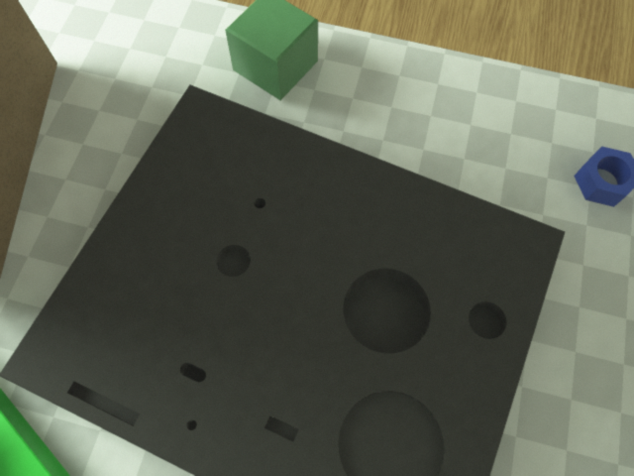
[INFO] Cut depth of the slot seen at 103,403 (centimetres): 0.6
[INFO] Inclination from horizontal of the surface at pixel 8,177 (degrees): 90
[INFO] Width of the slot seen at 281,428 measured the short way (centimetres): 0.5
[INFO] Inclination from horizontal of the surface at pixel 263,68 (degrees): 90
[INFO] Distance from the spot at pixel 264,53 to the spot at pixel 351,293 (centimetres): 12.9
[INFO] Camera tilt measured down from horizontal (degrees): 68
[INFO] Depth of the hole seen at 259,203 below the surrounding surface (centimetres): 0.9
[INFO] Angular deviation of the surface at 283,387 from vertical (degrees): 90
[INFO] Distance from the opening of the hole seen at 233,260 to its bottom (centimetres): 0.7
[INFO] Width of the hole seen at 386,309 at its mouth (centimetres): 3.9
